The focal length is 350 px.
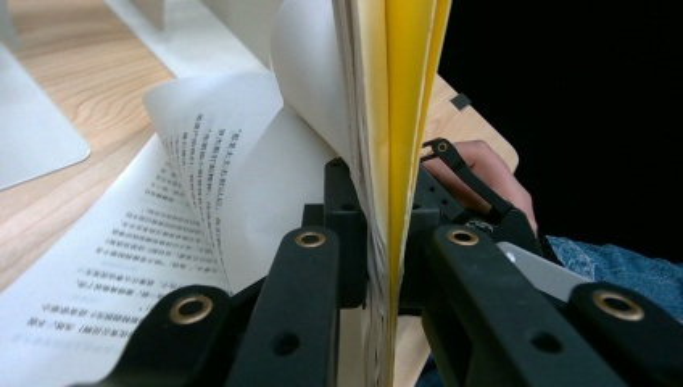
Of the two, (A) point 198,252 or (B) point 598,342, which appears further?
(A) point 198,252

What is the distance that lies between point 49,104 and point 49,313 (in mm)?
129

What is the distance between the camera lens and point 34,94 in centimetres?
21.2

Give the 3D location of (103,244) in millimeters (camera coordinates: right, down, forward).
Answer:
(-130, 27, 189)

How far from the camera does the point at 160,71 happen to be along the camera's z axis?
0.268m

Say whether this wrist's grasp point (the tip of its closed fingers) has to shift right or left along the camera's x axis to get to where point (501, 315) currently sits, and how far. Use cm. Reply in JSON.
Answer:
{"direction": "right", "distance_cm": 2.0}

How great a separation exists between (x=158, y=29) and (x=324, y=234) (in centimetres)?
29.6

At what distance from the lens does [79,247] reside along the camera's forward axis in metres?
0.183

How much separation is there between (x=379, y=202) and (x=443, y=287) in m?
0.022

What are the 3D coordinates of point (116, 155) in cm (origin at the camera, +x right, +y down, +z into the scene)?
(-14.1, -2.4, 21.8)

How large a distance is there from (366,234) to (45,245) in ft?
0.594

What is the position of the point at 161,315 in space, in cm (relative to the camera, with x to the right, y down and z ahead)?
(-3.0, 2.0, 5.8)

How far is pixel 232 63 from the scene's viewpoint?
310mm

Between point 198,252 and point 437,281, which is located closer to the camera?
point 437,281

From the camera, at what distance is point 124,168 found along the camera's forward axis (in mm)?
216

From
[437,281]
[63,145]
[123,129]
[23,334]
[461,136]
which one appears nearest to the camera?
[437,281]

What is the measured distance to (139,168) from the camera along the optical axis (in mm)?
220

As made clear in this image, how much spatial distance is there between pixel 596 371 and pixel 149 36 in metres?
0.338

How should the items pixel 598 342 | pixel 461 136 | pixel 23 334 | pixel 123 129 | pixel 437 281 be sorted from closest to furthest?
1. pixel 598 342
2. pixel 437 281
3. pixel 23 334
4. pixel 123 129
5. pixel 461 136

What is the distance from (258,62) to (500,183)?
0.776 ft

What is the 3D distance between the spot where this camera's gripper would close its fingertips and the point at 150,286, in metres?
0.147

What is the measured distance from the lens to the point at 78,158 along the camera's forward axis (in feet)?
0.672

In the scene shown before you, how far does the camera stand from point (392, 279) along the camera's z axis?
82 mm

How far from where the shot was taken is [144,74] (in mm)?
259

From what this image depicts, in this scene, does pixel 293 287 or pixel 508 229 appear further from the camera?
pixel 508 229

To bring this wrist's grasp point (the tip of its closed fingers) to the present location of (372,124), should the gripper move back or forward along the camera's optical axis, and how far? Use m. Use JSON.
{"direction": "back", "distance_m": 0.034}

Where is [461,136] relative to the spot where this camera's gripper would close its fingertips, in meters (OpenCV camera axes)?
(0.146, -0.068, 0.331)
